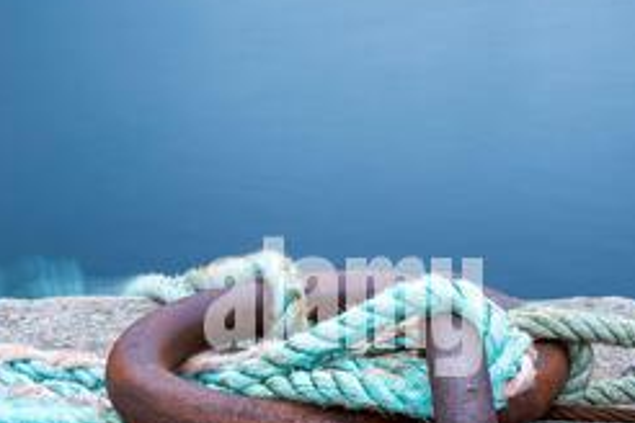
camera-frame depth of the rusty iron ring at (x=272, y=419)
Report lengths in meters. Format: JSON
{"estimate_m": 1.37}

